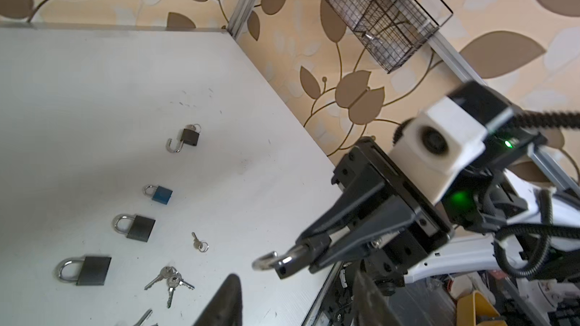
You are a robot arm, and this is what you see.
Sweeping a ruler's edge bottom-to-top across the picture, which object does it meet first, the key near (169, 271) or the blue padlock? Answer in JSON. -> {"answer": "the key"}
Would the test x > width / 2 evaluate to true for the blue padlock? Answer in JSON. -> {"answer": "no"}
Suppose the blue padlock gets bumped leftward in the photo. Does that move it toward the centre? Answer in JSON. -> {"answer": "no"}
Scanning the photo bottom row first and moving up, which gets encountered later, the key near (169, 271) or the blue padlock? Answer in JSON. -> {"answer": "the blue padlock"}
